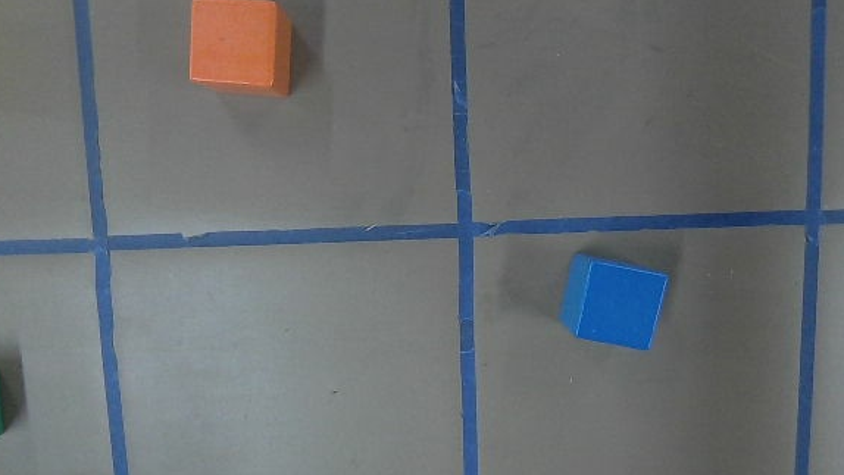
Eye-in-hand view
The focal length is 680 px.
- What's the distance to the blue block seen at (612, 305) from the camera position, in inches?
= 16.5
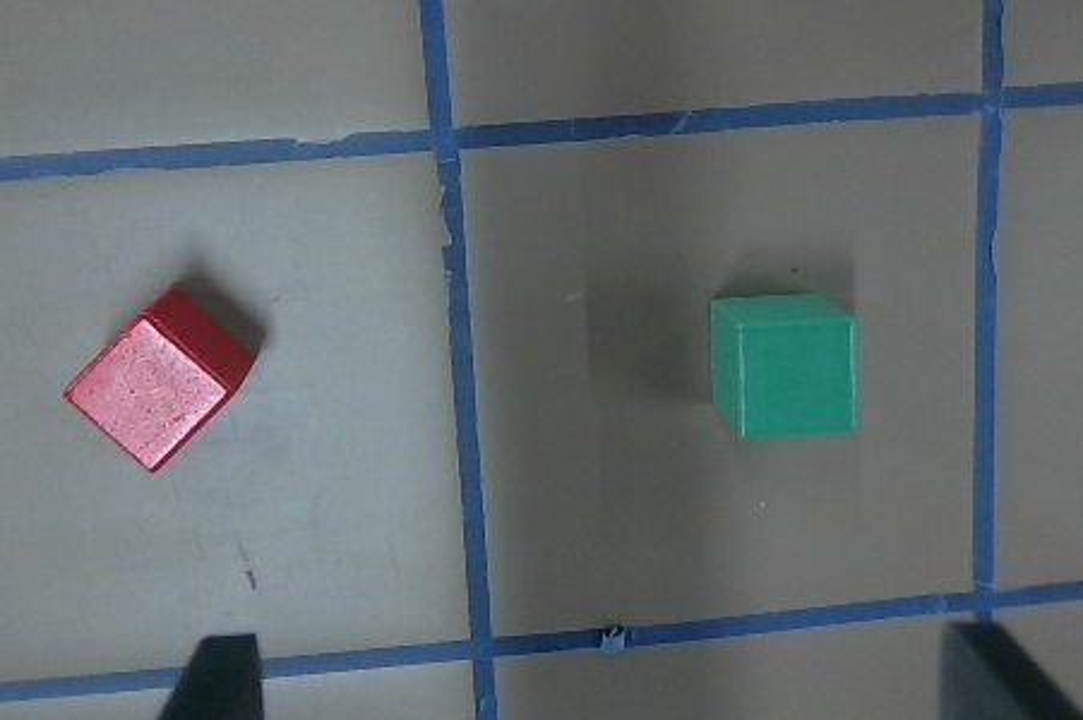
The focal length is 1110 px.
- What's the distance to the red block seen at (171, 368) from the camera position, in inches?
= 17.3
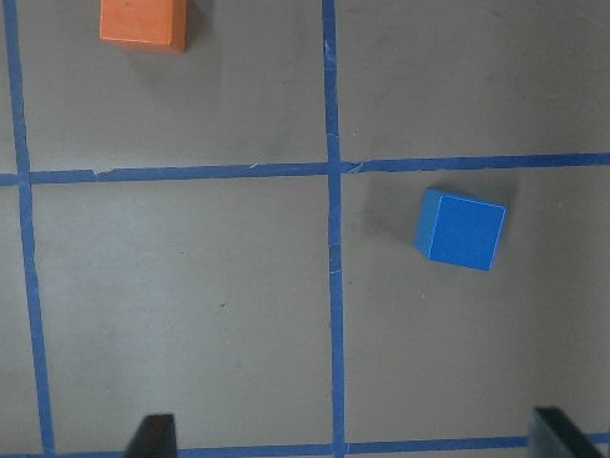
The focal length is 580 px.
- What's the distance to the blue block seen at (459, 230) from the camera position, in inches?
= 16.5
